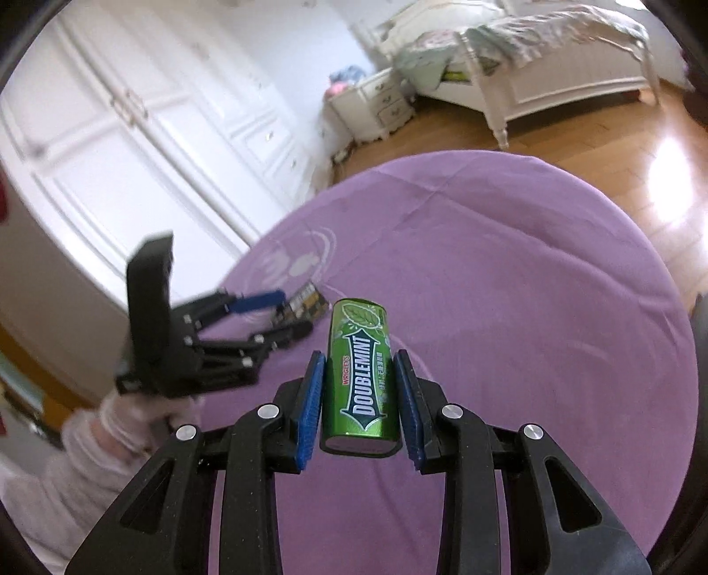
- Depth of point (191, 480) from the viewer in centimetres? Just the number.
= 5.0
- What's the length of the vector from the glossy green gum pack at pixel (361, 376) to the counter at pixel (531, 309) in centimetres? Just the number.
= 10.6
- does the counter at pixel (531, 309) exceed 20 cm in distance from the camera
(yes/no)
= No
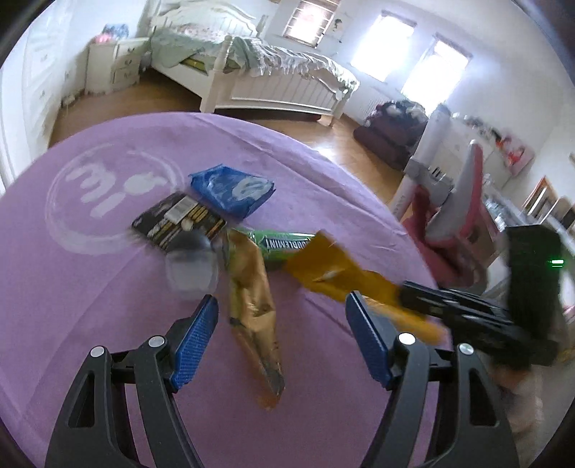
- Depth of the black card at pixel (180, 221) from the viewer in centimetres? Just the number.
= 16.3
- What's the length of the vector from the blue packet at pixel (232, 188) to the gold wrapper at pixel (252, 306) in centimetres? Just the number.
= 10.7
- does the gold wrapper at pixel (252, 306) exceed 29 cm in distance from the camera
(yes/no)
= No
